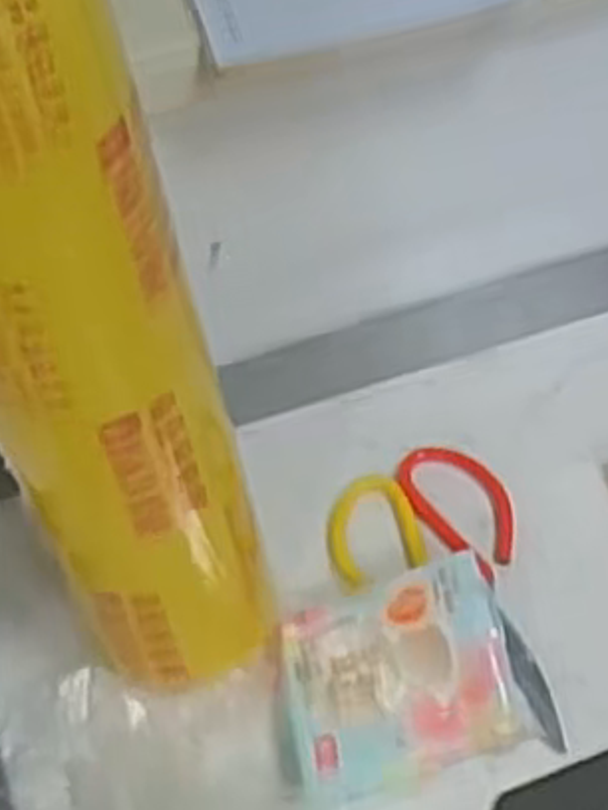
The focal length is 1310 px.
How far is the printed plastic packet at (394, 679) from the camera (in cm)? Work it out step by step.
Edges: (284, 716), (507, 636)
Physical size ≈ 12.8 cm
Size in pixels = √((507 − 284)² + (716 − 636)²) = 237 px
Distance from the camera = focal length × physical size ÷ size in pixels = 1310 × 12.8 ÷ 237 = 70.8 cm
